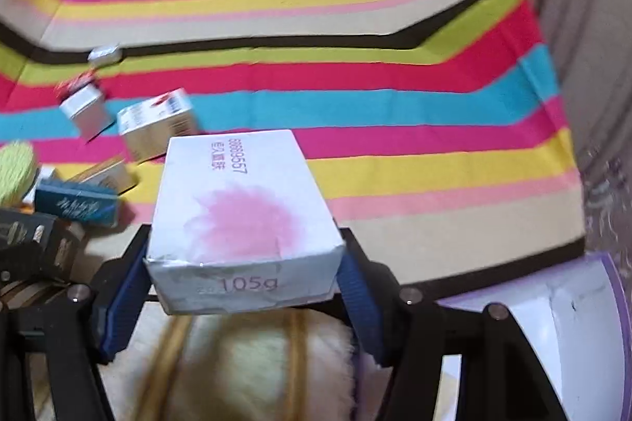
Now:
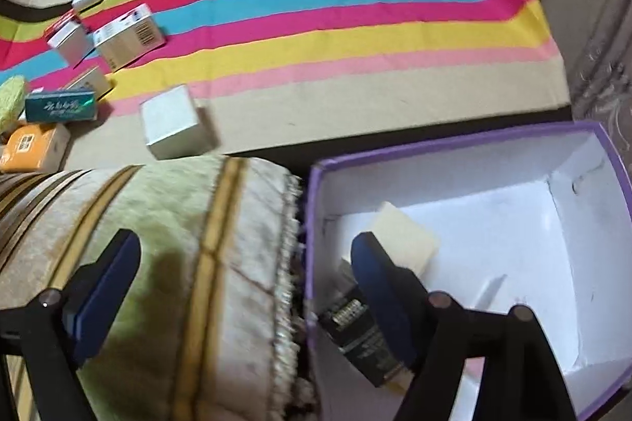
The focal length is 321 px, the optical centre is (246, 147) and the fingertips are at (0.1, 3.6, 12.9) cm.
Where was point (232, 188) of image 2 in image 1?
[302, 361]
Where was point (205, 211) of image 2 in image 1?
[280, 394]
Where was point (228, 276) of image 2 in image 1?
out of view
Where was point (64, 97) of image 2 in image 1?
[82, 196]
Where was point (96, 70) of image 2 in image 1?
[120, 164]
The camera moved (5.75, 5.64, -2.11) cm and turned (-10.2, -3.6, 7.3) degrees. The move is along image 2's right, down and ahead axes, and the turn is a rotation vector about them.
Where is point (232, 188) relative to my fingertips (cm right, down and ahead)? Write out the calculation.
In image 1: (302, 361)
Lens distortion: too large to triangulate
Depth by eye ≈ 17.8 cm
Right of the camera = (x - centre x) * depth / focal length = (232 - 246) * 17.8 / 321 = -0.8 cm
Down from the camera = (y - centre y) * depth / focal length = (188 - 147) * 17.8 / 321 = 2.3 cm
From the fingertips = (right, down, depth) - fingertips = (-0.8, 2.3, 17.8) - (0.1, 3.6, 12.9) = (-0.9, -1.3, 4.9) cm
Is that point where the fingertips would close? no
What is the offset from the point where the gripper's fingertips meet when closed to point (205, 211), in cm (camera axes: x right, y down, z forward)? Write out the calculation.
In image 1: (280, 394)
Lens distortion: too large to triangulate
Depth by eye ≈ 15.9 cm
Right of the camera = (x - centre x) * depth / focal length = (205 - 246) * 15.9 / 321 = -2.0 cm
Down from the camera = (y - centre y) * depth / focal length = (211 - 147) * 15.9 / 321 = 3.2 cm
From the fingertips = (right, down, depth) - fingertips = (-2.0, 3.2, 15.9) - (0.1, 3.6, 12.9) = (-2.1, -0.4, 3.0) cm
Is that point where the fingertips would close? no
